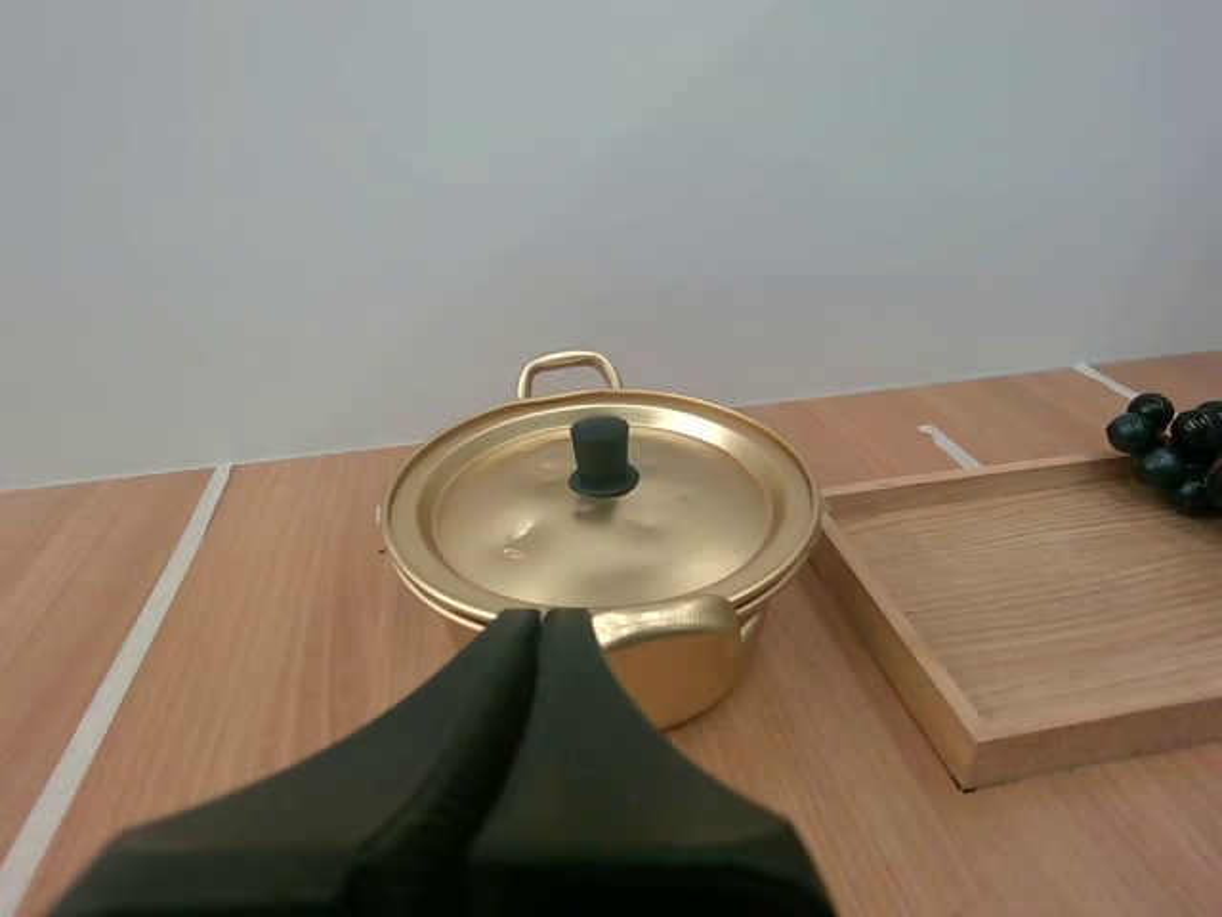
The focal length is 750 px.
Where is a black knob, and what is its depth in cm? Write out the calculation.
Position in the image: (604, 476)
Edge pixels: (604, 415), (604, 497)
Size in the image = 497 − 415 = 82 px
Actual size ≈ 3.2 cm
Depth = focal length × actual size ÷ size in the image = 750 × 3.2 ÷ 82 = 29.3 cm
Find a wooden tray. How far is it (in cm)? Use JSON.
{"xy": [1033, 602], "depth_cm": 32.3}
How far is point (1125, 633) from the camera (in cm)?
30.4
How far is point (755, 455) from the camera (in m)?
0.315
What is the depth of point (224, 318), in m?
0.424
